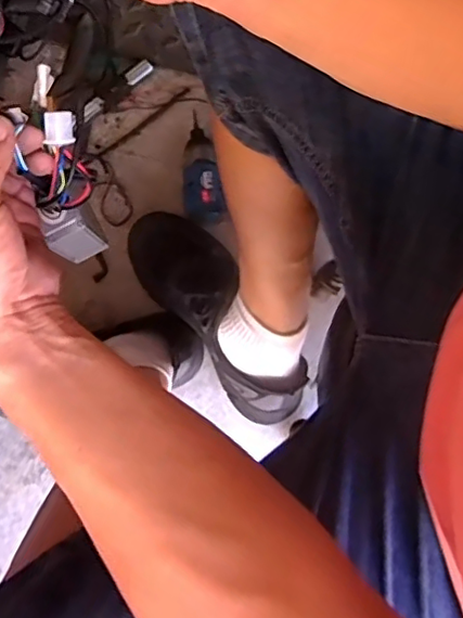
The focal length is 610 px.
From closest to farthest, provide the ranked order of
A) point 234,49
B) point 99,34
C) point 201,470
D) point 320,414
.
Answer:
point 201,470 → point 234,49 → point 320,414 → point 99,34

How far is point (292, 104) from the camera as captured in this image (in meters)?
0.448

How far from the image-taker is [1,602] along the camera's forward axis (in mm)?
360

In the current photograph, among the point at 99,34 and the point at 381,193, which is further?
the point at 99,34

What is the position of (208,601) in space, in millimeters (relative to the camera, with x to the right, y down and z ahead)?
(-14, 126, 316)

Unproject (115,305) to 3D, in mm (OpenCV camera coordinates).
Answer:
(-155, -9, 810)

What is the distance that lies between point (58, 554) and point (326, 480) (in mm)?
175

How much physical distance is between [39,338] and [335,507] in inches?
8.60

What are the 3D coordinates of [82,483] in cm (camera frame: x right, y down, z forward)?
(-7.9, 8.6, 33.7)

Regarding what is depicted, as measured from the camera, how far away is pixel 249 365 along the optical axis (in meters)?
0.717

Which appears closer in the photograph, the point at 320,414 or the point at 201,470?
the point at 201,470

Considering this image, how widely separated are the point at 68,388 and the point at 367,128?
0.276 m

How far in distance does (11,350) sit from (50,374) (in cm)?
2.5

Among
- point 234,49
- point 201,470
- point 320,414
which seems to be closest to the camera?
point 201,470

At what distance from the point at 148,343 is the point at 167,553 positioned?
1.294 feet

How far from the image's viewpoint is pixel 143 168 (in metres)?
0.807

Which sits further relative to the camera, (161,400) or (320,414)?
(320,414)

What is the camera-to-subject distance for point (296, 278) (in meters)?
0.625

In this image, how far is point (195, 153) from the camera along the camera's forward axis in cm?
76.1

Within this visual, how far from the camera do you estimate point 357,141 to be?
448 millimetres

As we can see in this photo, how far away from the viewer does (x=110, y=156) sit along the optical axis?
79.5cm

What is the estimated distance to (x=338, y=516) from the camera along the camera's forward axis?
43.6 cm

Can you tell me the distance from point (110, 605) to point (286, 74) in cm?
34.7
